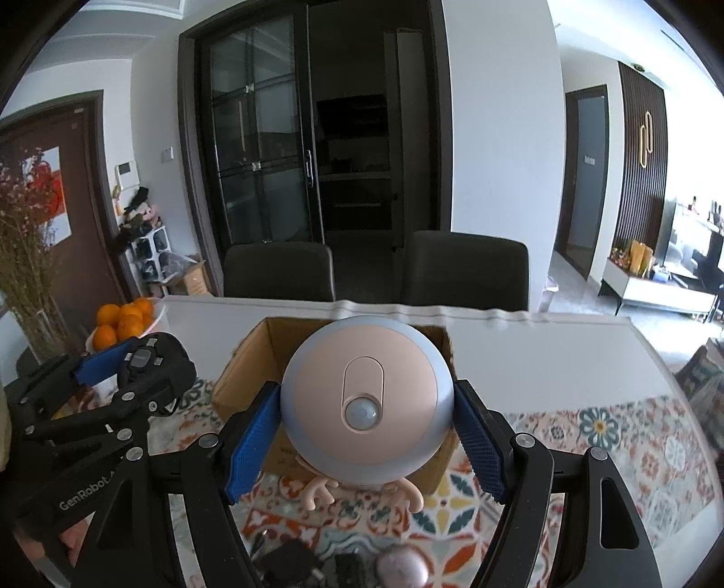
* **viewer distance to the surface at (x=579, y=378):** 39.8 centimetres
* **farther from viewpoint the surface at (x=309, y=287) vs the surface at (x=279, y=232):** The surface at (x=279, y=232)
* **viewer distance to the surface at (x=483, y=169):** 112.3 centimetres
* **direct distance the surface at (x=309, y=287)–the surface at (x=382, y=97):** 290.7 centimetres
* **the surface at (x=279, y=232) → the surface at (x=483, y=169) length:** 121.6 centimetres
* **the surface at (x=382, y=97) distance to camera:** 243.6 centimetres
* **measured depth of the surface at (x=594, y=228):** 244.7 centimetres
